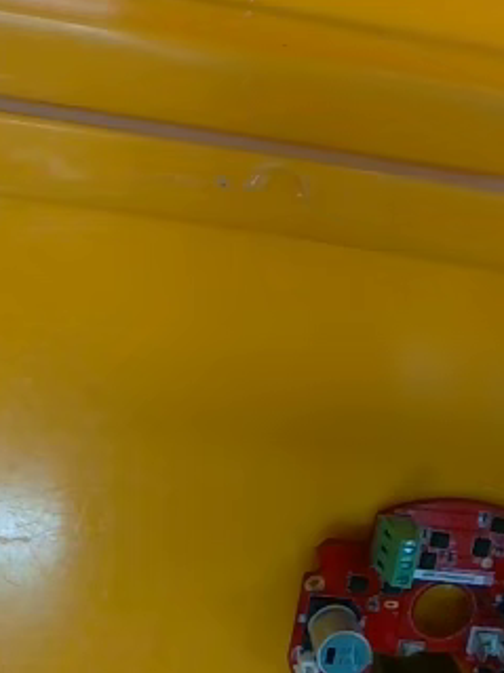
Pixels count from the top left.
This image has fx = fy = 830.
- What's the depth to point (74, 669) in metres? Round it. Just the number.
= 0.27
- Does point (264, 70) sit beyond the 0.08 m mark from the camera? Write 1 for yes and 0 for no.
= 1
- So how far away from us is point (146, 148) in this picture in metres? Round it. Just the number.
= 0.14
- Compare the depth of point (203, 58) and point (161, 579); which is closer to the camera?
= point (203, 58)
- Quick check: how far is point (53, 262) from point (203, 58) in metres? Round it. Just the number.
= 0.09
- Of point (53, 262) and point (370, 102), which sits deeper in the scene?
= point (53, 262)
